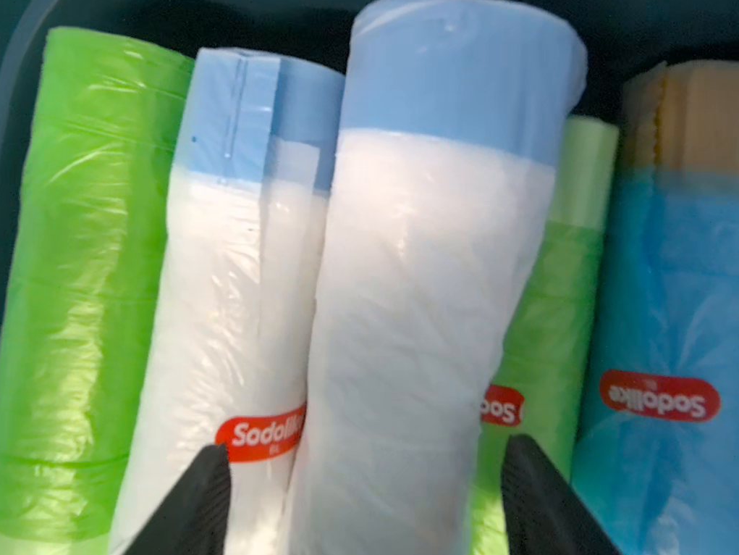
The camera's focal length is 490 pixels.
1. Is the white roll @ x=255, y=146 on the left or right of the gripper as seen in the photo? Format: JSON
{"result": "left"}
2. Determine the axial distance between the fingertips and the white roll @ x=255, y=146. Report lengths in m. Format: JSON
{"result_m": 0.045}
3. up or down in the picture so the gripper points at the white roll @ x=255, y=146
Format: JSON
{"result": "up"}
